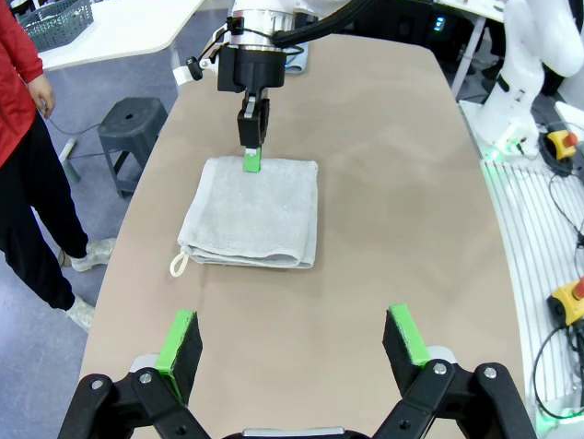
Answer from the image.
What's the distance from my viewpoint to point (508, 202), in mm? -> About 687 mm
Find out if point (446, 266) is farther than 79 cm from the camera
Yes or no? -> No
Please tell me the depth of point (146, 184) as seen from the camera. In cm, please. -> About 51 cm
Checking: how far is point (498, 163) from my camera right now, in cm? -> About 75 cm
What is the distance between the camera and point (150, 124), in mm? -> About 1286 mm
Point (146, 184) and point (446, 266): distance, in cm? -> About 48 cm
